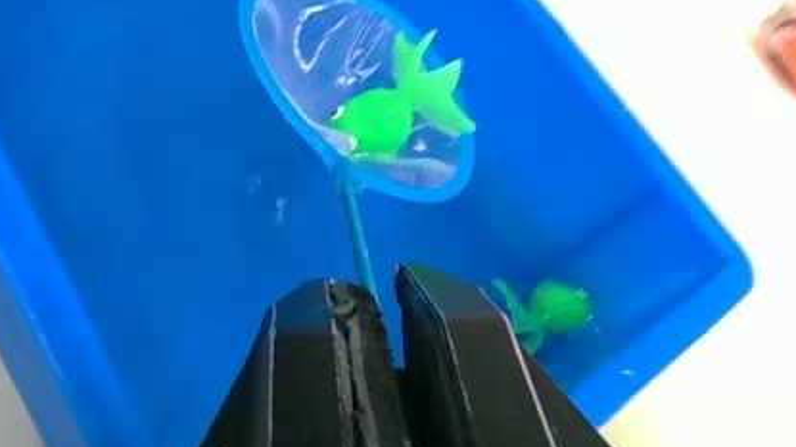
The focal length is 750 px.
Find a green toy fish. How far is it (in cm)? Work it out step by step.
Position in the image: (380, 117)
Edge pixels: (338, 110), (458, 76)
Span in the image = √((458 - 338)² + (110 - 76)²) = 125 px
Physical span ≈ 3.4 cm
Depth = focal length × physical span / span in the image = 750 × 3.4 / 125 = 20.4 cm
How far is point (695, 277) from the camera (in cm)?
24.4
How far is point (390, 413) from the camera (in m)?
0.07
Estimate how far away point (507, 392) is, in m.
0.07
